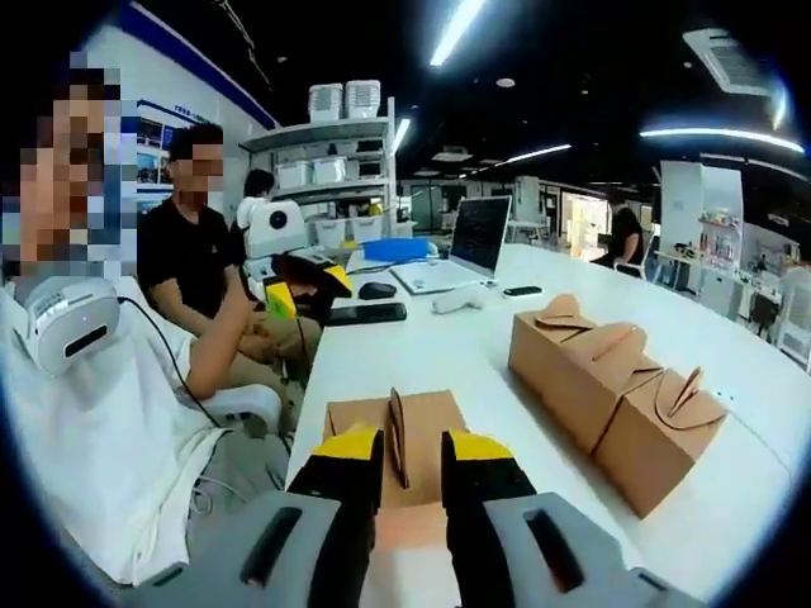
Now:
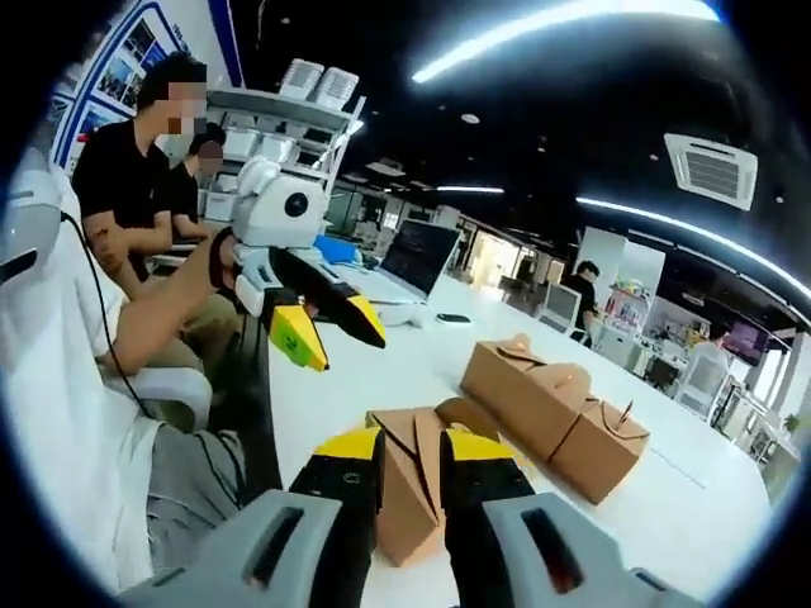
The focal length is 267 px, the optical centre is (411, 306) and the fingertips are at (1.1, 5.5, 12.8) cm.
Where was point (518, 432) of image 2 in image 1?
[560, 418]
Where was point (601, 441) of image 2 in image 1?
[648, 432]
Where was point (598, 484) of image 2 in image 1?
[646, 491]
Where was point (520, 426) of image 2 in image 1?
[561, 410]
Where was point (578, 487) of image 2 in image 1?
[622, 491]
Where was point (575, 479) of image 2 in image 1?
[619, 480]
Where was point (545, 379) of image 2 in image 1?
[583, 350]
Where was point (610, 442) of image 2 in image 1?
[659, 435]
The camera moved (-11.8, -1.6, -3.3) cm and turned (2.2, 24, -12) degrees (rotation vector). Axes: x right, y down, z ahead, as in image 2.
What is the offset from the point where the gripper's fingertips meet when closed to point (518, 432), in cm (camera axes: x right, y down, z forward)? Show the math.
Same point in image 1: (560, 418)
Lens distortion: noticeable, but triangulation still works here
With the camera's turn undone = (560, 418) rotated by (-2.2, -24, 12) degrees = (413, 432)
Parallax in x = 413 - 518 = -105 px
Pixels from centre = 413 - 411 = 2 px
Depth = (focal length * move right - pixels from centre * move ahead) / parallax = (267 * (-11.8) - 2 * (-3.3)) / (-105) = (-3150.6 - (-6.6)) / (-105) = -3144 / (-105) = 29.9 cm
Right of the camera ~ 13.9 cm
Down from the camera ~ 16.4 cm
From the fingertips = (right, down, depth) - fingertips = (13.9, 16.4, 29.9) - (1.1, 5.5, 12.8) = (12.8, 10.9, 17.1) cm
Is that point where the fingertips would close? no
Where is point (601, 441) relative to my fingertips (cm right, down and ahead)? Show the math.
Same point in image 1: (648, 432)
Lens distortion: too large to triangulate
Depth by eye ~ 21.1 cm
Right of the camera ~ 21.0 cm
Down from the camera ~ 14.9 cm
From the fingertips = (right, down, depth) - fingertips = (21.0, 14.9, 21.1) - (1.1, 5.5, 12.8) = (19.9, 9.4, 8.3) cm
Is that point where the fingertips would close? no
